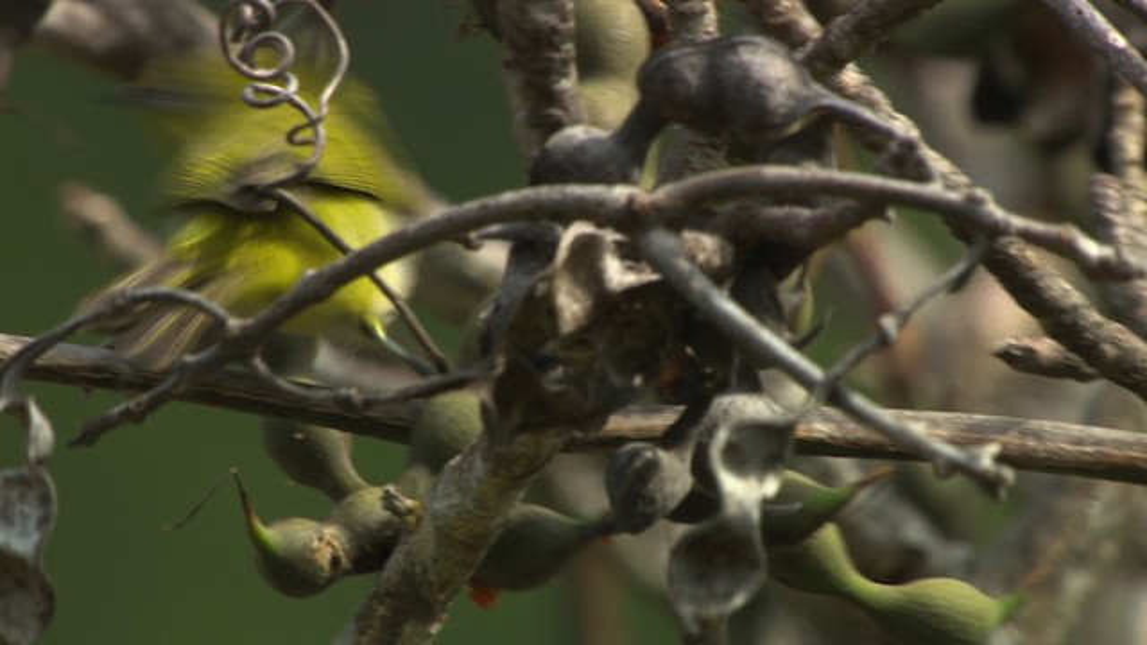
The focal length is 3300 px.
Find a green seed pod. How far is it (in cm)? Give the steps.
Location: (534, 547)
Endpoints: (472, 579), (606, 522)
Apparent size = √((606 − 472)² + (579 − 522)²) = 146 px
Physical size ≈ 3.0 cm
Distance from the camera = focal length × physical size ÷ apparent size = 3300 × 3.0 ÷ 146 = 67.8 cm
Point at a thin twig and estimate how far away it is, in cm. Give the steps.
Location: (606, 212)
Endpoints: (97, 427), (1115, 255)
Apparent size = √((1115 − 97)² + (427 − 255)²) = 1032 px
Physical size ≈ 16.2 cm
Distance from the camera = focal length × physical size ÷ apparent size = 3300 × 16.2 ÷ 1032 = 51.8 cm
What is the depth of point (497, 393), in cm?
54.6
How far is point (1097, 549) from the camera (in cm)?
100.0
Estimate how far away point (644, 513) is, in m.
0.55
